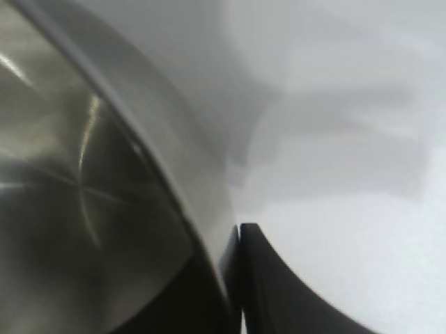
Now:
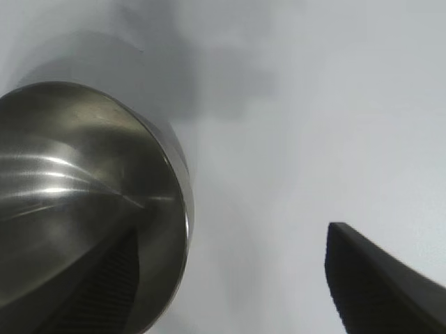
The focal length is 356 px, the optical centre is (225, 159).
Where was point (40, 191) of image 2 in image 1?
out of view
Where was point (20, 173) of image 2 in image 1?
out of view
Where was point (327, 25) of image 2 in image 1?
out of view
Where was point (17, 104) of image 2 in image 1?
out of view
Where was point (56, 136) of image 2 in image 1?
out of view
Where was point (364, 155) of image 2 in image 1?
out of view
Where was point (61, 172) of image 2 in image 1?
out of view
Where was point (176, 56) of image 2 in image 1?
out of view
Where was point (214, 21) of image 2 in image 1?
out of view
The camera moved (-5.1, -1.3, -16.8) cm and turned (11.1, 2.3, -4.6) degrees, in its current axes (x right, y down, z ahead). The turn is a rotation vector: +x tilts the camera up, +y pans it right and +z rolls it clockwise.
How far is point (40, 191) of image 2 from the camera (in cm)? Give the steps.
In image 1: out of view, so can't triangulate
Depth ≈ 32.1 cm
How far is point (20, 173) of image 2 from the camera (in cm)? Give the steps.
In image 1: out of view, so can't triangulate
Depth ≈ 30.3 cm
